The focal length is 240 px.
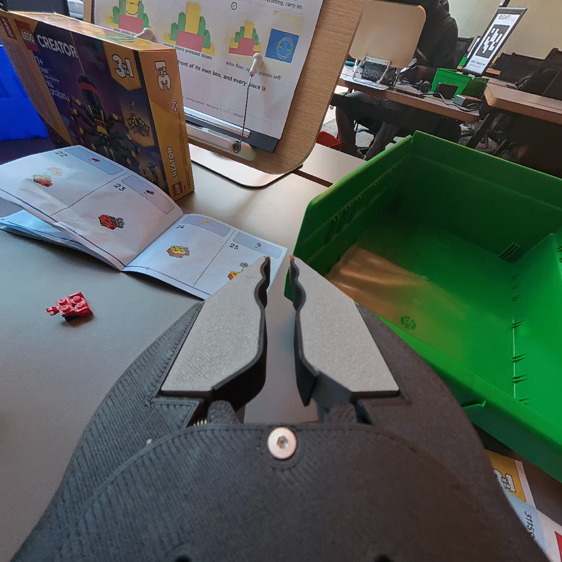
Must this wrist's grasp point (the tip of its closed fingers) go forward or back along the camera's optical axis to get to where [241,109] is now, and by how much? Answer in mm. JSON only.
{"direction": "forward", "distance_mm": 117}

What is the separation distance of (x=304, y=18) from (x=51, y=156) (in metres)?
0.284

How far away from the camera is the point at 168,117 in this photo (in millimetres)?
243

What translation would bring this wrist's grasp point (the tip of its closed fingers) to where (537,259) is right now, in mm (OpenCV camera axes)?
(303, -11, 125)

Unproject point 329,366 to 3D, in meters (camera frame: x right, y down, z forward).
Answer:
(0.014, 0.025, 0.070)

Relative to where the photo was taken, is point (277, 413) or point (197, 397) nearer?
point (197, 397)

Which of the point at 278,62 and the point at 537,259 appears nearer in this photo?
the point at 278,62

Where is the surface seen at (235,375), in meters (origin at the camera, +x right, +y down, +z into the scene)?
(-0.013, 0.027, 0.067)

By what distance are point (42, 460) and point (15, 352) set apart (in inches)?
3.06

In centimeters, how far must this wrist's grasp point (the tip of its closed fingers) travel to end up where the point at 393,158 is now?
20.3

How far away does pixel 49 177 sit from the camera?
218mm

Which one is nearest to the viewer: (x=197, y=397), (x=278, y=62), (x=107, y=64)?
(x=197, y=397)

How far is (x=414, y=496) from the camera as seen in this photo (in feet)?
0.140

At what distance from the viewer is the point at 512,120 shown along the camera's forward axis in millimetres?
1152

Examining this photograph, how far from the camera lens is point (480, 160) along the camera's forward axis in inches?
11.26

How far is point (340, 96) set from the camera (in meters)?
1.404

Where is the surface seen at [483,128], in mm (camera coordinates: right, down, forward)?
(1133, -852, 1316)

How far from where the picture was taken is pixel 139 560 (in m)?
0.036

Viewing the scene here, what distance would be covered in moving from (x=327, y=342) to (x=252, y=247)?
20.0 centimetres

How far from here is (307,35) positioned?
234 millimetres

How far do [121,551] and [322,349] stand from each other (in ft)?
0.192

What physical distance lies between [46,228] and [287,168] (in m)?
0.250

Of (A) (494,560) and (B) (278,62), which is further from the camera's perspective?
(B) (278,62)

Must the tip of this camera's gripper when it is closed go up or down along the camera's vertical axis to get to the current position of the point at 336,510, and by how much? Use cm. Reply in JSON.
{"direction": "down", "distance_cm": 5.4}

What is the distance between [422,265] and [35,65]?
1.568 feet

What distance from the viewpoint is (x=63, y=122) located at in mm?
284

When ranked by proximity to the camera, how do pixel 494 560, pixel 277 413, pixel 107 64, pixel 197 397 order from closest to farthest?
pixel 494 560
pixel 197 397
pixel 277 413
pixel 107 64
